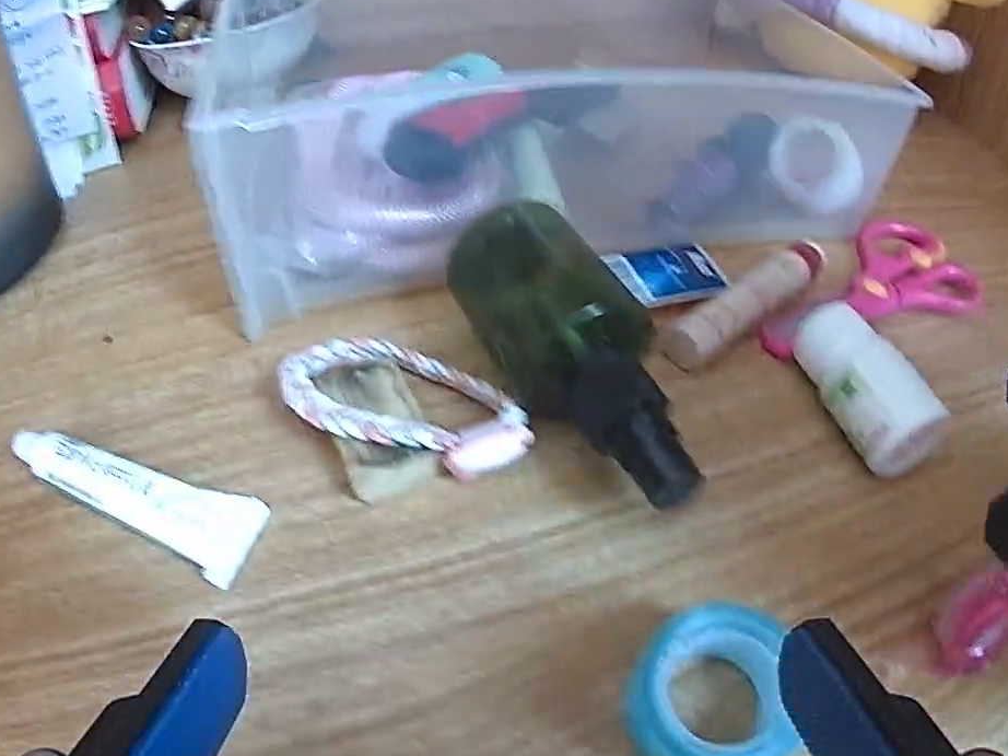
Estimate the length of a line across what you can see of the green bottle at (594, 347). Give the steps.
Actual size ≈ 3.9 cm
Endpoints: (527, 407), (642, 306)
Size in pixels = √((642 − 527)² + (407 − 306)²) = 153 px
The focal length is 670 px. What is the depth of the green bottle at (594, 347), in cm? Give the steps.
Distance = focal length × actual size ÷ size in pixels = 670 × 3.9 ÷ 153 = 17.1 cm
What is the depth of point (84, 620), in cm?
14.3
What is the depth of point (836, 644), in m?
0.093
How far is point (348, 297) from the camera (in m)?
0.210
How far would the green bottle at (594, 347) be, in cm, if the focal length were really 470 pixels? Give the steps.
Distance = focal length × actual size ÷ size in pixels = 470 × 3.9 ÷ 153 = 12.0 cm
